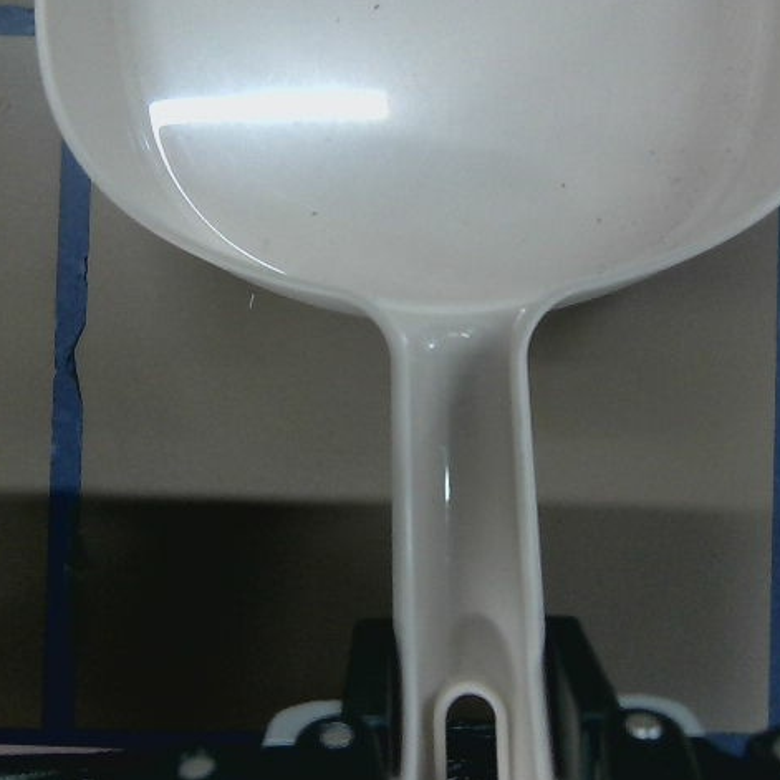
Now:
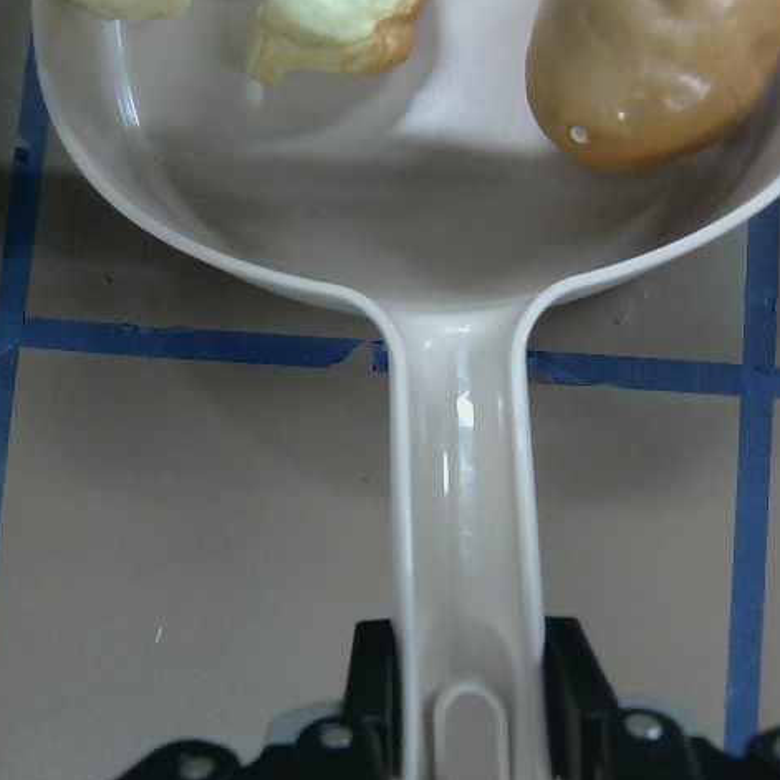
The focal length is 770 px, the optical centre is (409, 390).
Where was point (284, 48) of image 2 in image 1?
out of view
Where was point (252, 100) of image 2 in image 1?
out of view
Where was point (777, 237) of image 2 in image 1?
out of view
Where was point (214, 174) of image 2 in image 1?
out of view
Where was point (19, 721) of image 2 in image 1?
[124, 388]
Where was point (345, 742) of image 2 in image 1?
on the gripper
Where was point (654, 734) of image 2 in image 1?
on the gripper
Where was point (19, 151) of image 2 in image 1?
out of view
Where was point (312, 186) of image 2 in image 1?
out of view
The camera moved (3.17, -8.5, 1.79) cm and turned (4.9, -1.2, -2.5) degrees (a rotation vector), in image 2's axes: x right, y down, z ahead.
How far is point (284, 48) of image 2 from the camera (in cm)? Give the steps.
Match in image 1: out of view, so can't triangulate
Depth ~ 22.5 cm
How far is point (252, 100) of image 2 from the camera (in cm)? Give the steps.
Match in image 1: out of view, so can't triangulate
Depth ~ 23.5 cm
